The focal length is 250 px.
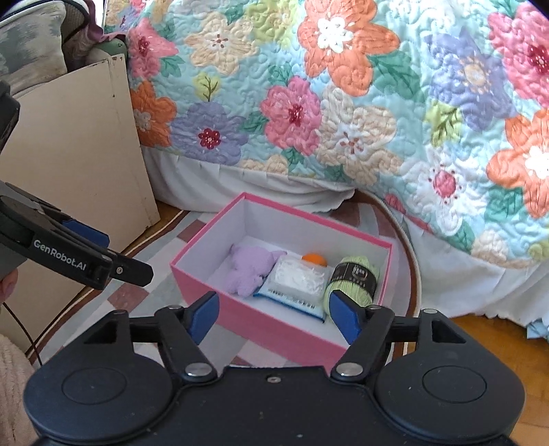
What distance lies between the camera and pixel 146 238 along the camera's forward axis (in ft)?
1.705

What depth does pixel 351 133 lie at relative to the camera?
34.4 centimetres

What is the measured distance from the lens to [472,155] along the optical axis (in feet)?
0.850

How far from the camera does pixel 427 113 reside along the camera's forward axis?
278 mm

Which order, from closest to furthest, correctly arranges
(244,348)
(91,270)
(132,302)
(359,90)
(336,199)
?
(91,270), (359,90), (244,348), (132,302), (336,199)

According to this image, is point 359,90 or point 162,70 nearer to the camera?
point 359,90

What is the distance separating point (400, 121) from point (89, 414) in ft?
1.271

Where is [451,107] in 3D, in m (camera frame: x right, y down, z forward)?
(0.237, -0.173, 0.246)

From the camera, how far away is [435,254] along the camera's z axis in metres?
0.362

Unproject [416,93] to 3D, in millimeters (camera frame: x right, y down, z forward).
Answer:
(195, -198, 268)

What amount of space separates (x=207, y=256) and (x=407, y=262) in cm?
34.4

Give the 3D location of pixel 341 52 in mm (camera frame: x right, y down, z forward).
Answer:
(94, -257, 276)

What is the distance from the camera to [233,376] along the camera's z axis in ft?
0.183

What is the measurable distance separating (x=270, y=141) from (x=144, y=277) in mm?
394

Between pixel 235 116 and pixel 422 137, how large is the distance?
1.123 ft

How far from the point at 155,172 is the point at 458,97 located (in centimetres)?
61.1

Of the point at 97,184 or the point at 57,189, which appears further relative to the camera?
the point at 97,184

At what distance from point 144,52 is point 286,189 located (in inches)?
16.85

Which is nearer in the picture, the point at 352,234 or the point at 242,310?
the point at 242,310

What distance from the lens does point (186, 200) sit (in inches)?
22.34

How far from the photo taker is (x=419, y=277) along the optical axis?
0.379 m

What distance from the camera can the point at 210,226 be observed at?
0.406 m

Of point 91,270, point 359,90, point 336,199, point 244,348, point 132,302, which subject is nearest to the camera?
point 91,270
